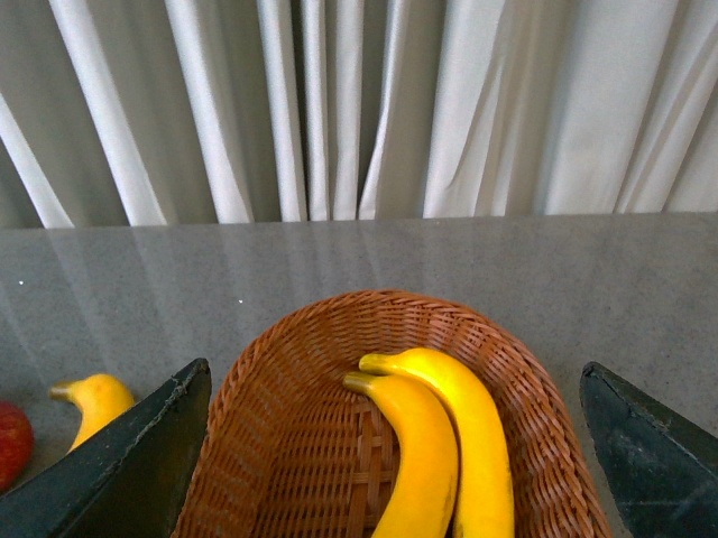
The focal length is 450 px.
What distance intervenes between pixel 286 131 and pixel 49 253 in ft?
1.224

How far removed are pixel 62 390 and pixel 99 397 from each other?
57 millimetres

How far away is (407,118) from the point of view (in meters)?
0.606

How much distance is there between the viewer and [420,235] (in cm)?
63.6

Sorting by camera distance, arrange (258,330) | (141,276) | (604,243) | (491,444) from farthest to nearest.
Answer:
(604,243) → (141,276) → (258,330) → (491,444)

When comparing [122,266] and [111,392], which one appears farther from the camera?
[122,266]

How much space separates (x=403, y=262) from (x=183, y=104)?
0.376m

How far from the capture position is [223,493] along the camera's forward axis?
0.283 m

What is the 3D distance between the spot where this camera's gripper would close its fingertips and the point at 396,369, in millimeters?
271

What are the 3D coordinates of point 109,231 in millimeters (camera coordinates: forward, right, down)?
(672, -378, -65)

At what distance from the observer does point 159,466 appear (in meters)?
0.077

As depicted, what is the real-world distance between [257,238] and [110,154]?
0.236 m

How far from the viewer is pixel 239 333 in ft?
1.547

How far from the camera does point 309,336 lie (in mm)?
390

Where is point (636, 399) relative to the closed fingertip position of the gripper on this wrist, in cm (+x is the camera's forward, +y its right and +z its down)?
(-1.6, 4.5, 0.1)

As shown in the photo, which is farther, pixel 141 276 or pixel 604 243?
pixel 604 243

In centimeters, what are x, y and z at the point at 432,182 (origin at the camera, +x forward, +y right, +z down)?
(64.0, 10.5, -13.2)

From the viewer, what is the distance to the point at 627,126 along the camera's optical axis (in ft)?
1.907

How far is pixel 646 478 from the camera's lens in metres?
0.080

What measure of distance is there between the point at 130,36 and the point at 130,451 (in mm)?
642

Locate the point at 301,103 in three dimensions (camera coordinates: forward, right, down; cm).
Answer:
(60.6, -7.8, -23.3)

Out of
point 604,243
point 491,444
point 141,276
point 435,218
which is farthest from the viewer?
point 435,218

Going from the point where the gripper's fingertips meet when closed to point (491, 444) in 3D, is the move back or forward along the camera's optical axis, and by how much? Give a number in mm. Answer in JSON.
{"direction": "forward", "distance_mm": 187}

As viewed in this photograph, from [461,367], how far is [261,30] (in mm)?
462

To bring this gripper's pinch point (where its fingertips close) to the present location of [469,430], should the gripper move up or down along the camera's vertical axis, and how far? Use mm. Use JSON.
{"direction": "down", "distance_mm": 83}

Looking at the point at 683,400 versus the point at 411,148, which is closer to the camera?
the point at 683,400

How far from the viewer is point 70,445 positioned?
361 millimetres
